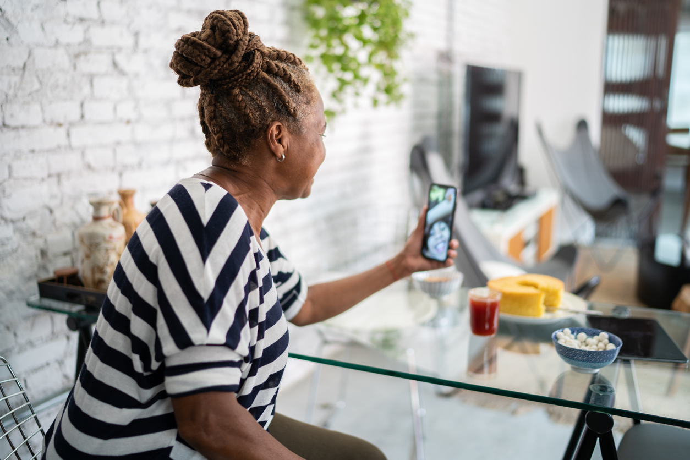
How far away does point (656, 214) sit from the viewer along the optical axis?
16.1 feet

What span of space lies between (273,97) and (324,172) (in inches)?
65.8

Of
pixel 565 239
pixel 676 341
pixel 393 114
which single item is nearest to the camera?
pixel 676 341

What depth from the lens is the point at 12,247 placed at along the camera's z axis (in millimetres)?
1403

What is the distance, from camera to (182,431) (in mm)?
814

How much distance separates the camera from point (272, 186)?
1.01m

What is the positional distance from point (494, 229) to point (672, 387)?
84.2 inches

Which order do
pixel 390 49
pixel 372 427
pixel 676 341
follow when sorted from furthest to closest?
pixel 390 49 → pixel 372 427 → pixel 676 341

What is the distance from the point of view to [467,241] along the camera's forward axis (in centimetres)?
228

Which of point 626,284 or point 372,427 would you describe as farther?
point 626,284

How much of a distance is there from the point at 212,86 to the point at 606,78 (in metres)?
4.79

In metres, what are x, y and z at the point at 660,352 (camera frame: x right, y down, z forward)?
(0.67, 0.26, 1.17)

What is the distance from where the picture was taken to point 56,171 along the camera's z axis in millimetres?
1486

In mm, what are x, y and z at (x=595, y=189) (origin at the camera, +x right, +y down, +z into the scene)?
(2073, -340, 4559)

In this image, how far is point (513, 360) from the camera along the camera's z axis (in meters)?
1.16

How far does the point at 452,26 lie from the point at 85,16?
2.88 metres

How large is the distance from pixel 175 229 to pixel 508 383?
0.69 metres

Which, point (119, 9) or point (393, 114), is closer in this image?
point (119, 9)

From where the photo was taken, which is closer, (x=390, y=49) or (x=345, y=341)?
(x=345, y=341)

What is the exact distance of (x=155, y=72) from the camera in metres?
1.75

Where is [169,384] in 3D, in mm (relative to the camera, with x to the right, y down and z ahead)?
(-251, 221, 785)

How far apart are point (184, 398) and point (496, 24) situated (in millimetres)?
4763

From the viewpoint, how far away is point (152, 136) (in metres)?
1.77
